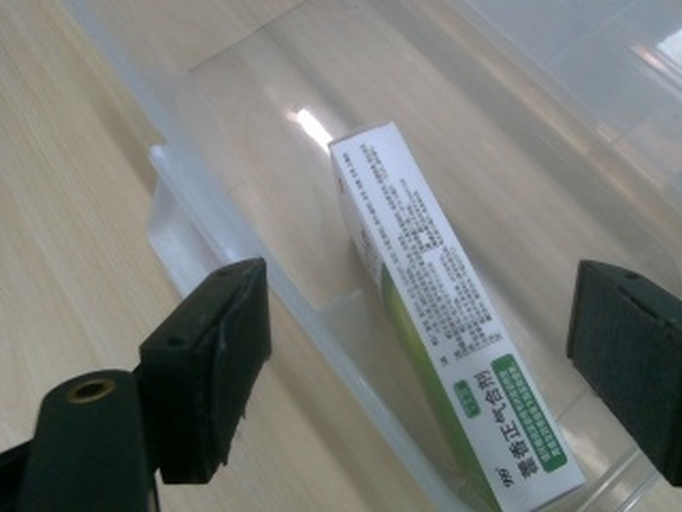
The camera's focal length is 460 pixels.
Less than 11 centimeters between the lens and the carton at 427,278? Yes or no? No
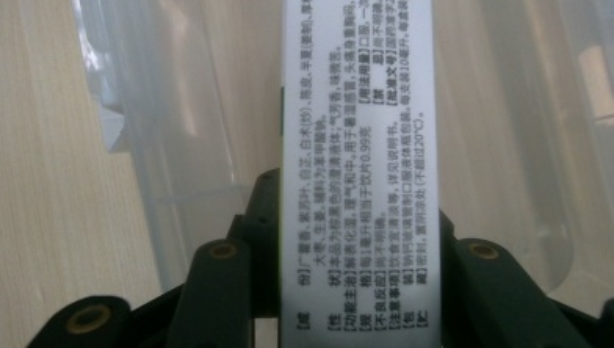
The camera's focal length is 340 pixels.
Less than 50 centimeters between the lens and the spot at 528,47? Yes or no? Yes
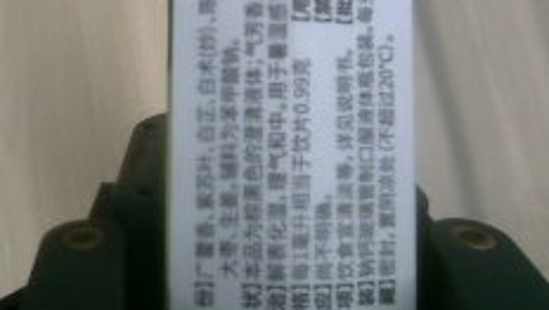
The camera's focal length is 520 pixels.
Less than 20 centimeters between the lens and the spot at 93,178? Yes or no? No
